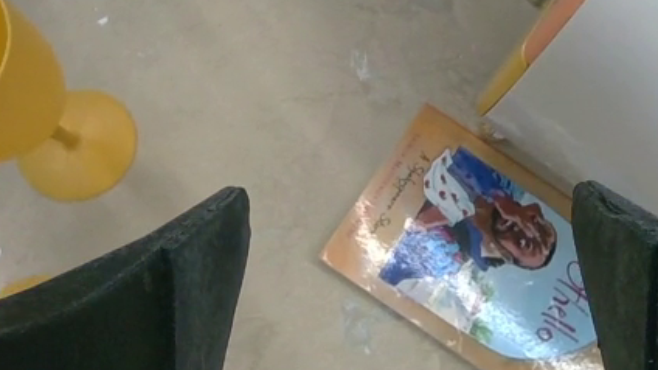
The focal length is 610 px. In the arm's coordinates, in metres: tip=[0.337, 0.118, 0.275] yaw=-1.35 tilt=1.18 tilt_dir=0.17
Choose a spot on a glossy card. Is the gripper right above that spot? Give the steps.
Glossy card: pixel (483, 260)
Spot straight below the gripper: (358, 264)
Gap right in the picture ≈ 0.083 m
Gap up in the picture ≈ 0.003 m
Picture right, in the arm's axes = (cos(yaw), sin(yaw)) = (cos(-1.35), sin(-1.35)) = (0.219, -0.976)
Picture up, in the arm's axes = (-sin(yaw), cos(yaw)) = (0.976, 0.219)
Move = gap right · picture right + gap up · picture up = 0.083 · (0.219, -0.976) + 0.003 · (0.976, 0.219) = (0.021, -0.080) m
Target = tip + move = (0.337, 0.118) + (0.021, -0.080) = (0.358, 0.038) m
Length of the move = √(0.021² + (-0.080)²) = 0.083 m
Lined up (within 0.02 m)? 0.083 ≥ 0.02, so no
